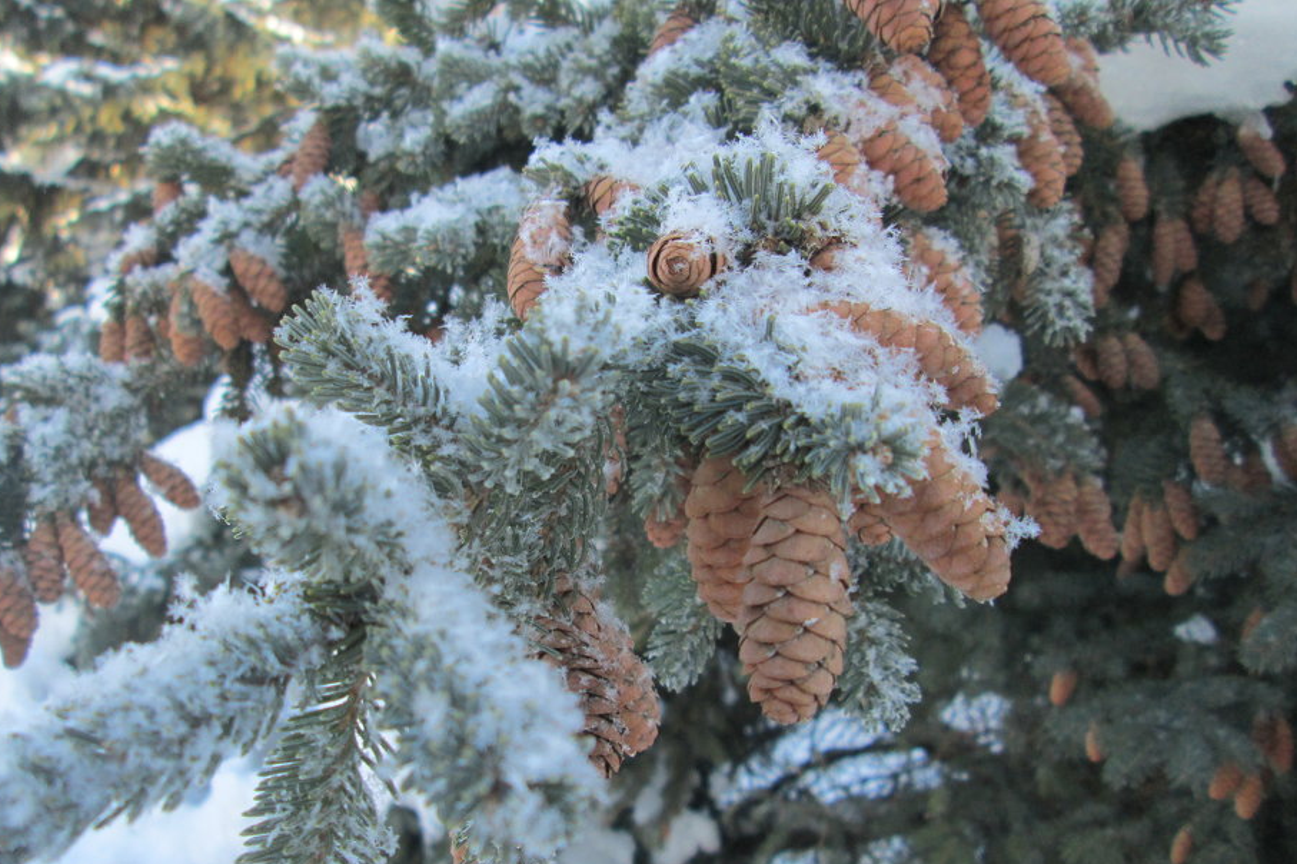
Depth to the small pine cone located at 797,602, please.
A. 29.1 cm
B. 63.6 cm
A. 29.1 cm

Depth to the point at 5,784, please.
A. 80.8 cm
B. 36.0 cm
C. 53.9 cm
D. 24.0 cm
D. 24.0 cm

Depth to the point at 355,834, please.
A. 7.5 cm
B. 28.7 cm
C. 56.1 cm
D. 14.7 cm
B. 28.7 cm

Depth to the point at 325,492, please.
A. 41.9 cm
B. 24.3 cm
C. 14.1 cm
B. 24.3 cm

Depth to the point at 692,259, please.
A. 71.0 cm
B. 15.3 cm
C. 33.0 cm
C. 33.0 cm

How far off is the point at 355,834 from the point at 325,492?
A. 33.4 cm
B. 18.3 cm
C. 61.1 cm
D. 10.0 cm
D. 10.0 cm

